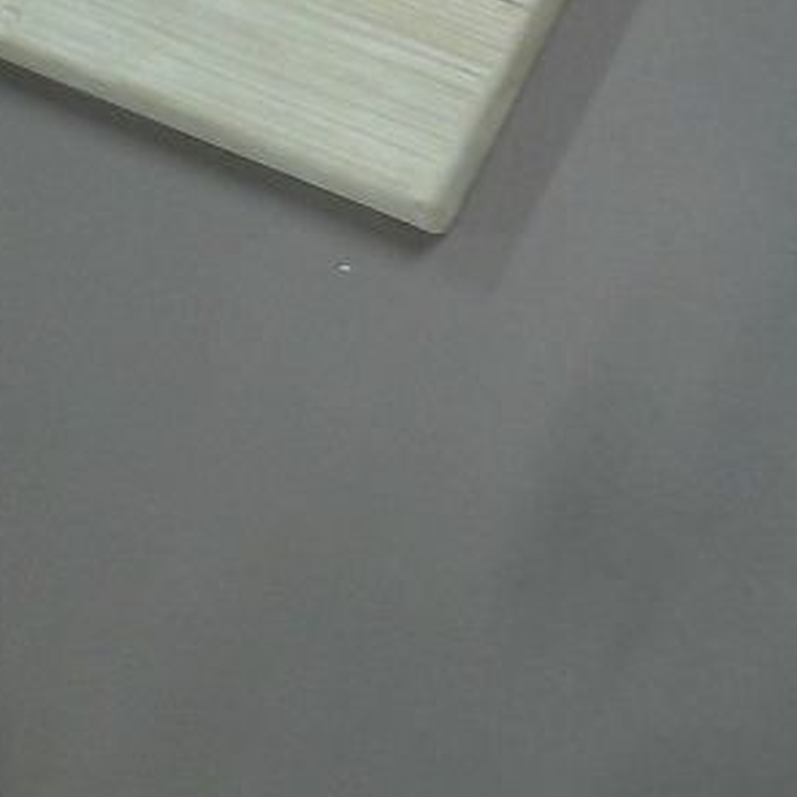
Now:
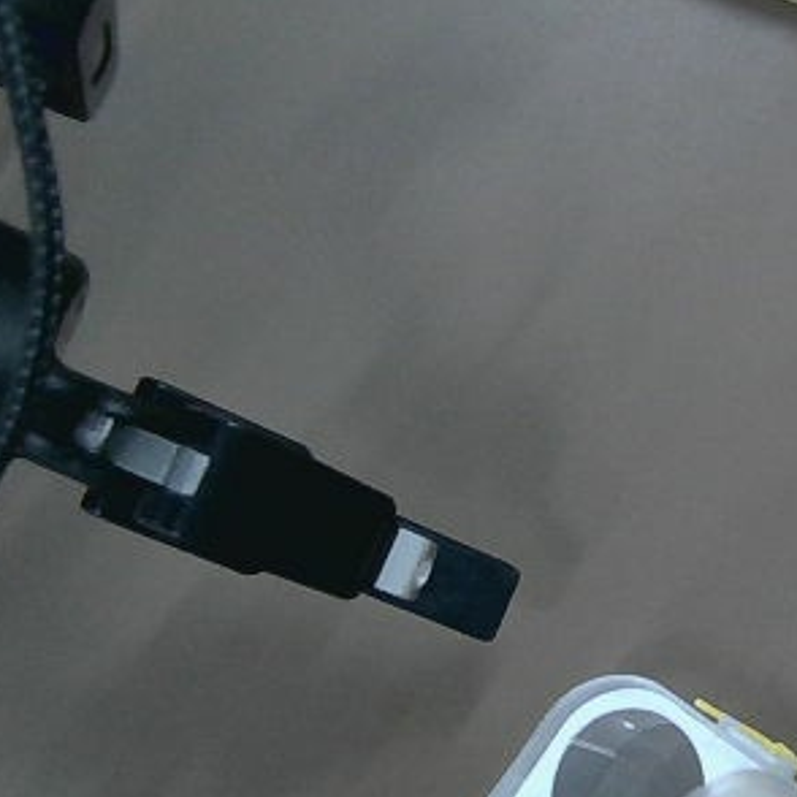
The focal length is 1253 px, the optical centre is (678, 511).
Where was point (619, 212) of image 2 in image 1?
out of view
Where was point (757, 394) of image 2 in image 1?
out of view
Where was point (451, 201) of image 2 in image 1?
out of view
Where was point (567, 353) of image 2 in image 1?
out of view
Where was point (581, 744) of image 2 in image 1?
out of view
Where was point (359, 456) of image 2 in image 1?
out of view
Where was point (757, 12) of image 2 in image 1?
out of view
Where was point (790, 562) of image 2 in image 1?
out of view
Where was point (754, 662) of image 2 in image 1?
out of view
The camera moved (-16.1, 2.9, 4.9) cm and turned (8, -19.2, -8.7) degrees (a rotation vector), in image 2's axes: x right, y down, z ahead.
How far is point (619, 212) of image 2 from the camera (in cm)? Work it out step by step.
In image 1: out of view, so can't triangulate
Depth ≈ 42.6 cm
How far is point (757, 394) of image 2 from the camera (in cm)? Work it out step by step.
In image 1: out of view, so can't triangulate
Depth ≈ 38.0 cm
